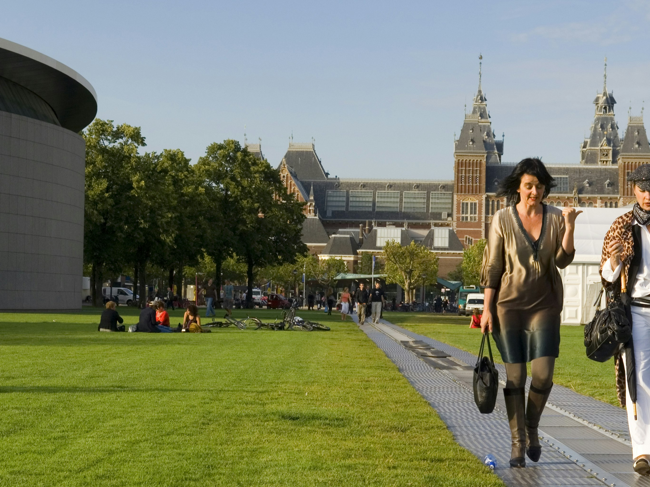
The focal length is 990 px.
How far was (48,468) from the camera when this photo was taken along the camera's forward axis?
646 cm

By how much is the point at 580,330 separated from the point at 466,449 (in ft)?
108

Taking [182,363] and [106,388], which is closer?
[106,388]

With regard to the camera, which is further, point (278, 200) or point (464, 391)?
point (278, 200)

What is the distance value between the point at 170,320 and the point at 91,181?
21.5 meters

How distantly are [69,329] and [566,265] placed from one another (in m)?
22.2

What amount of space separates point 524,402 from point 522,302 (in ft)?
3.02

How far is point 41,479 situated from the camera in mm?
6115

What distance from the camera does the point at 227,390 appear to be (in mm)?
11498

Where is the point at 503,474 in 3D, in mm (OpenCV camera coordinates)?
(1195, 1553, 6654)

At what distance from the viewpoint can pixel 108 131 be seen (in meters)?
59.2

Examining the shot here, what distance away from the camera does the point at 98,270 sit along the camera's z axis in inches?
2502

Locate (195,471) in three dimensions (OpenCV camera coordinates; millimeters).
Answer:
(-834, 1474, 6442)

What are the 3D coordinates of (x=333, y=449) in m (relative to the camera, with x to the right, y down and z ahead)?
(0.06, 1.54, 7.39)

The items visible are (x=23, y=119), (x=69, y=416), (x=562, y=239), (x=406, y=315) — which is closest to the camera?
(x=562, y=239)

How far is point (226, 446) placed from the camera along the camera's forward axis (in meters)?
7.45

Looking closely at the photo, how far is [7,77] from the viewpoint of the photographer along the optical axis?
4920 centimetres

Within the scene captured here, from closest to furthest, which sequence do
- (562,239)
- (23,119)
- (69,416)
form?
(562,239) < (69,416) < (23,119)

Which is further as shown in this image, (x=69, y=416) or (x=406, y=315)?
(x=406, y=315)

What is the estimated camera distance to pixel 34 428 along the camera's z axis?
8184 mm

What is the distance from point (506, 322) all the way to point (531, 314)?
186mm

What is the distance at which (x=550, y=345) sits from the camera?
6889mm

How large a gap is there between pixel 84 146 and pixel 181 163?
36.4 ft
